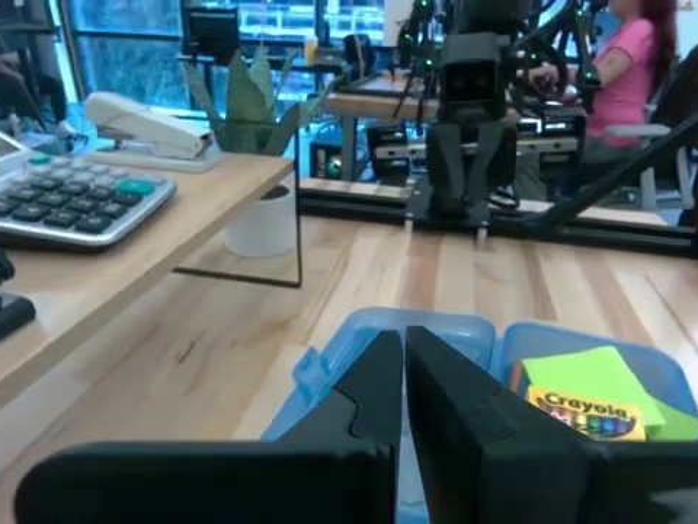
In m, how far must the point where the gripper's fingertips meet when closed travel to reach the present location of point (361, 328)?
0.345

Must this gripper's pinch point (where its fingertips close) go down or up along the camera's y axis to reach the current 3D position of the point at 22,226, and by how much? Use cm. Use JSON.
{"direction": "up", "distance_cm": 3.9}

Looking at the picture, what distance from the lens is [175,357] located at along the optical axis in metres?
0.418

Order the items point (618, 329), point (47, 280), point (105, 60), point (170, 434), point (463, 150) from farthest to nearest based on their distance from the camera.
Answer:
1. point (105, 60)
2. point (618, 329)
3. point (463, 150)
4. point (170, 434)
5. point (47, 280)

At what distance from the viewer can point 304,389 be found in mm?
370

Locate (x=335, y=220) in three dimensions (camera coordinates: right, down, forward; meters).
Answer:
(-0.021, -0.063, 0.722)

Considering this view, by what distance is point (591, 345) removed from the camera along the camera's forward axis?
0.390 m

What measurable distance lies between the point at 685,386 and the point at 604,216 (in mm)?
453

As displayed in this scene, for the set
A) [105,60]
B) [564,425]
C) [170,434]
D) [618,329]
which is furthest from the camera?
[105,60]

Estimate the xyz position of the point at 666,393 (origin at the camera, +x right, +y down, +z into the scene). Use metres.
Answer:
(0.243, 0.101, 0.351)

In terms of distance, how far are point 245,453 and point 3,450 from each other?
1.264ft

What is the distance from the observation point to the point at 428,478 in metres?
0.085

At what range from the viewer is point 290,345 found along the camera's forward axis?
1.440 feet

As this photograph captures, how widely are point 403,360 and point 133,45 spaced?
4645mm

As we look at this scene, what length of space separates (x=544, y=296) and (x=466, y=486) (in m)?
0.516

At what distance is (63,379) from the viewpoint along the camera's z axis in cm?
38.8

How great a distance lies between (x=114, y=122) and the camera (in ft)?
1.380

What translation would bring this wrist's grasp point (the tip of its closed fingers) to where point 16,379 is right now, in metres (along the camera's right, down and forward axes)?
(-0.140, 0.025, 0.073)

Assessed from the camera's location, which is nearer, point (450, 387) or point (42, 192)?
point (450, 387)

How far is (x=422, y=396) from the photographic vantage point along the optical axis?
0.085 m

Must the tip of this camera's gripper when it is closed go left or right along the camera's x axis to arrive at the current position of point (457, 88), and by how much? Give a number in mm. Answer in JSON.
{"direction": "right", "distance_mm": 78}

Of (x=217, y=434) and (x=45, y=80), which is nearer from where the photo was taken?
(x=217, y=434)

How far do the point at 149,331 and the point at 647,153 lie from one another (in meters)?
0.634

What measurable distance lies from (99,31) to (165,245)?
180.03 inches

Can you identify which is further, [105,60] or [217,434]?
[105,60]

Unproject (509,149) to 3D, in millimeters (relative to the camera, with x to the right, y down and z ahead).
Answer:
(132, -92, 384)

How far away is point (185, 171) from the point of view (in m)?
0.413
